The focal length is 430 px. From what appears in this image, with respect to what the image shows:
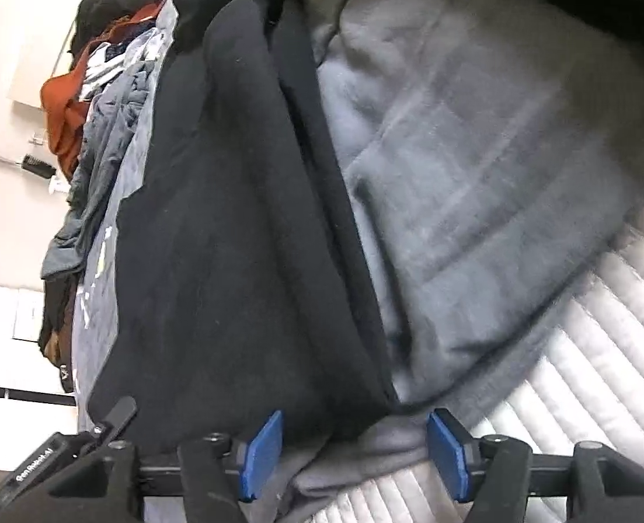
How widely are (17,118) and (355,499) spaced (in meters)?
2.172

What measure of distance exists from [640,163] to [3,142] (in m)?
2.303

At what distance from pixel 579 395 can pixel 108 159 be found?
742mm

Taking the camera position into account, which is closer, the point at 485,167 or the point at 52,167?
the point at 485,167

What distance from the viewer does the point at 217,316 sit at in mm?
223

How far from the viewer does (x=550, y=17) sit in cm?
10.9

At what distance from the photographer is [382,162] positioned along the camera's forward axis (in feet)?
0.511

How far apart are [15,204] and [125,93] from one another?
1695 mm

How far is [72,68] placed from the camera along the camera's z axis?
129.6 cm

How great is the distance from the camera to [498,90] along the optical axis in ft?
0.392

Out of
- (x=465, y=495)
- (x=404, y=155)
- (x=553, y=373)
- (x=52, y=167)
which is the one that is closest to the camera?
(x=465, y=495)

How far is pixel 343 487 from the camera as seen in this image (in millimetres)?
172

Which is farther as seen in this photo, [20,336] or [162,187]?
[20,336]

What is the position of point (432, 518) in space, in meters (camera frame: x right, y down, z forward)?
(0.041, 0.096, 0.139)

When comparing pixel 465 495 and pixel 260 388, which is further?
pixel 260 388

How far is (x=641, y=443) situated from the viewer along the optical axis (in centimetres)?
8.8

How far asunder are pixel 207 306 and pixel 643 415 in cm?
20.9

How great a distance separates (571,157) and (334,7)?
0.568ft

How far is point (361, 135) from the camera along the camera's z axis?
0.172m

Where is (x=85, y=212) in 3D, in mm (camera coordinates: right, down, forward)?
(-474, -110, 775)

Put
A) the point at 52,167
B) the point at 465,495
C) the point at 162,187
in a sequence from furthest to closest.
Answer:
the point at 52,167
the point at 162,187
the point at 465,495

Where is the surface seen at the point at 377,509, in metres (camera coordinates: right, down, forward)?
(0.022, 0.104, 0.160)

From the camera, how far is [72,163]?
3.323ft
